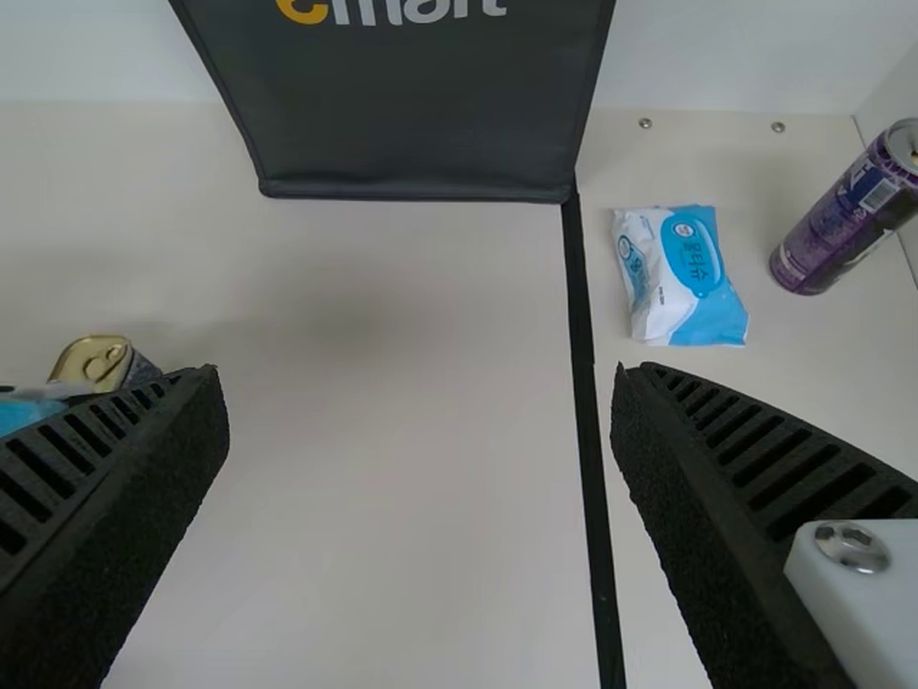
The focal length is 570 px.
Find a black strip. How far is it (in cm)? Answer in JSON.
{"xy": [610, 653], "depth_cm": 38.1}
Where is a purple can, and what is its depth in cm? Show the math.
Position in the image: (871, 201)
Edge pixels: (833, 187), (887, 236)
Size in the image = √((887 − 833)² + (236 − 187)²) = 73 px
Real size ≈ 5.3 cm
Depth = focal length × real size / size in the image = 570 × 5.3 / 73 = 41.4 cm
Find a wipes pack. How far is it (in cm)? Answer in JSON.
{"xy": [686, 305], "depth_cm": 43.8}
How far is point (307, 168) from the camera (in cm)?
51.7
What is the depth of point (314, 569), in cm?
40.1
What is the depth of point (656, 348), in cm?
47.9
